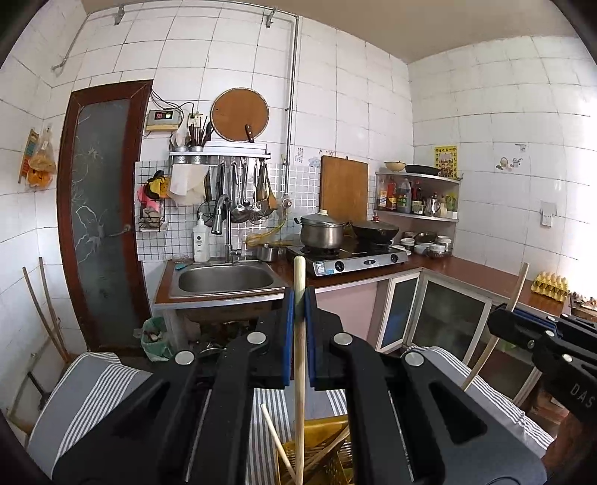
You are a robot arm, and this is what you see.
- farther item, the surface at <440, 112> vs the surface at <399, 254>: surface at <440, 112>
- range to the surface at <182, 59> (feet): 3
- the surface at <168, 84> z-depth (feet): 3
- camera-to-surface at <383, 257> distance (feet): 4
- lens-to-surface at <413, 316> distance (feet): 5
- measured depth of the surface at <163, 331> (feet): 4
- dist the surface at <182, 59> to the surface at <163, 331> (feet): 6
